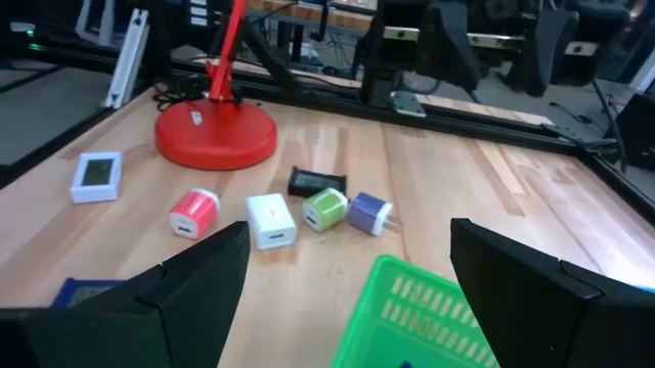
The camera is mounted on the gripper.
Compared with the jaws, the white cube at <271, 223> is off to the left.
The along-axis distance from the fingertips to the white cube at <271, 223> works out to 0.16 m.
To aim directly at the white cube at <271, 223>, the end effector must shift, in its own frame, down.
